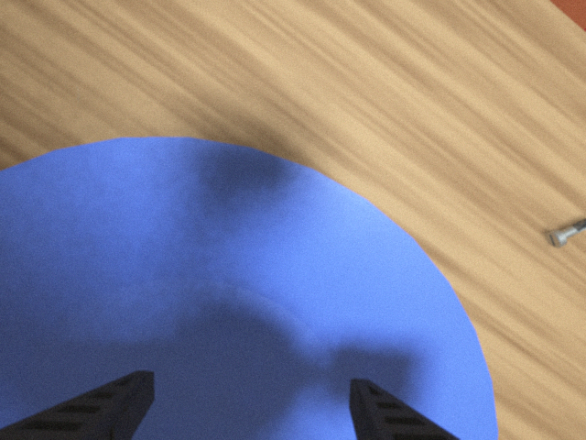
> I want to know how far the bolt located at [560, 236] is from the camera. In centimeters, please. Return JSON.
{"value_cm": 13.4}
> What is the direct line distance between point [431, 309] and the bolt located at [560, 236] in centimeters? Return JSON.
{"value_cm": 6.2}
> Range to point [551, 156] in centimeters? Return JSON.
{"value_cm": 13.7}
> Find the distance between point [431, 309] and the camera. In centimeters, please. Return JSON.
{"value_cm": 12.5}
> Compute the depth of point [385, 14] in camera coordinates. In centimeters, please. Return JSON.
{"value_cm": 12.7}
